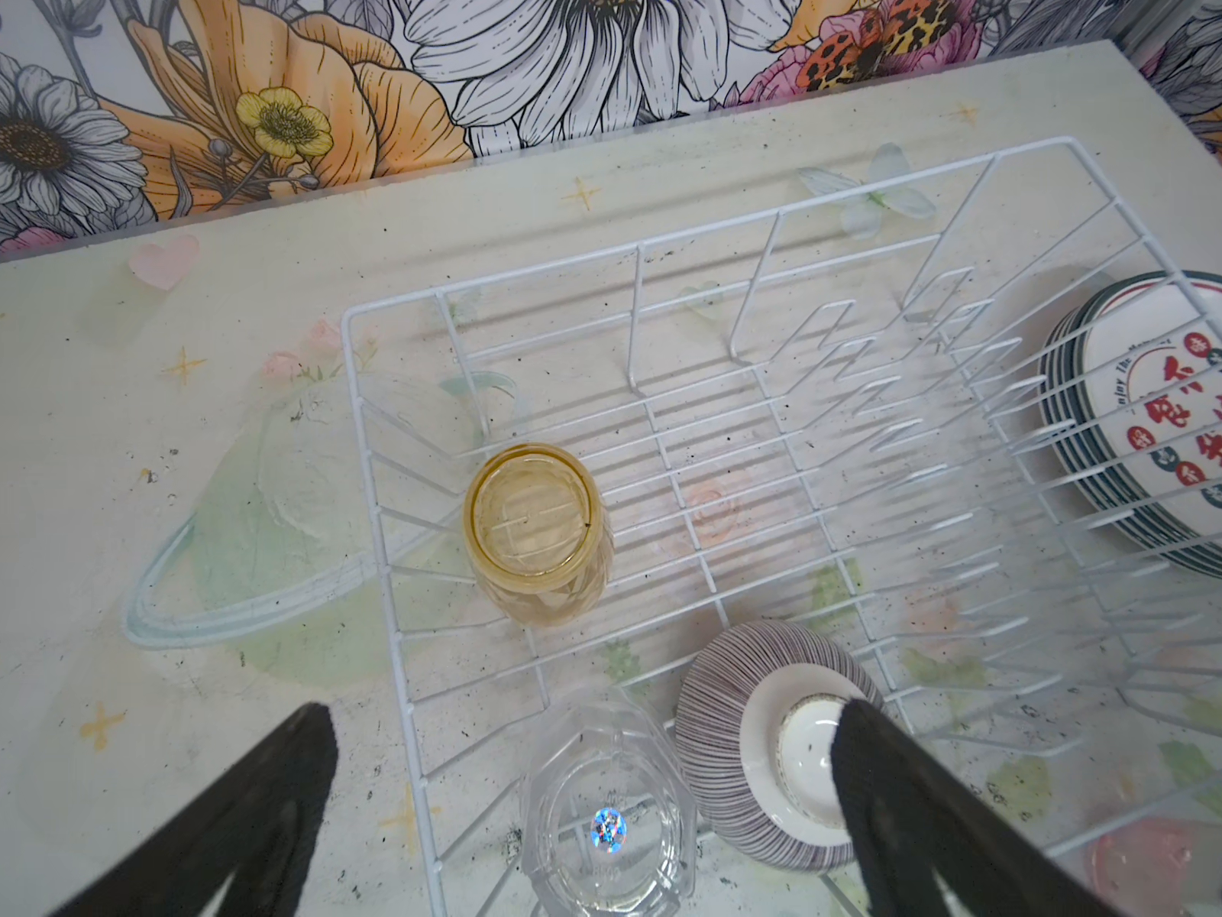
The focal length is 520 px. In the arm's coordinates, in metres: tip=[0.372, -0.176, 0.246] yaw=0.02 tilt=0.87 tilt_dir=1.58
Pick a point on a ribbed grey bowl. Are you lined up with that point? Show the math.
Ribbed grey bowl: pixel (755, 647)
Where the gripper would land, going straight down: (577, 706)
Offset right in the picture ≈ 0.091 m
Offset up in the picture ≈ 0.023 m
Picture right, in the arm's axes = (cos(yaw), sin(yaw)) = (cos(0.02), sin(0.02)) = (1.000, 0.020)
Picture up, in the arm's axes = (-sin(yaw), cos(yaw)) = (-0.020, 1.000)
Move = offset right × picture right + offset up × picture up = 0.091 × (1.000, 0.020) + 0.023 × (-0.020, 1.000) = (0.091, 0.025) m
New position = tip + move = (0.372, -0.176) + (0.091, 0.025) = (0.463, -0.151) m
Distance to move = √(0.091² + 0.025²) = 0.094 m
Lined up (within 0.02 m)? 0.094 ≥ 0.02, so no
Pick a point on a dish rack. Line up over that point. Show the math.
Dish rack: pixel (786, 380)
Where the gripper would land, going straight down: (577, 706)
Offset right in the picture ≈ 0.155 m
Offset up in the picture ≈ 0.199 m
Picture right, in the arm's axes = (cos(yaw), sin(yaw)) = (cos(0.02), sin(0.02)) = (1.000, 0.020)
Picture up, in the arm's axes = (-sin(yaw), cos(yaw)) = (-0.020, 1.000)
Move = offset right × picture right + offset up × picture up = 0.155 × (1.000, 0.020) + 0.199 × (-0.020, 1.000) = (0.151, 0.202) m
New position = tip + move = (0.372, -0.176) + (0.151, 0.202) = (0.523, 0.026) m
Distance to move = √(0.151² + 0.202²) = 0.252 m
Lined up before the move (within 0.02 m)? 0.252 ≥ 0.02, so no
